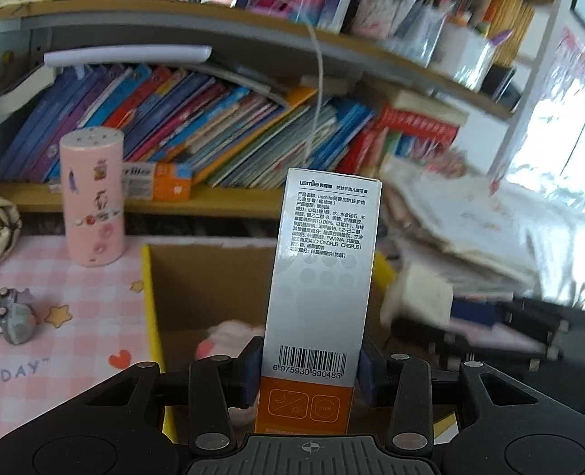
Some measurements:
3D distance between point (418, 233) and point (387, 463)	449 millimeters
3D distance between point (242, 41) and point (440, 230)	464 millimeters
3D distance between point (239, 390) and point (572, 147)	1718 millimeters
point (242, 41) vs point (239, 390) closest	Point (239, 390)
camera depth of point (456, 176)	643 millimeters
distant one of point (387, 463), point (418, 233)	Point (418, 233)
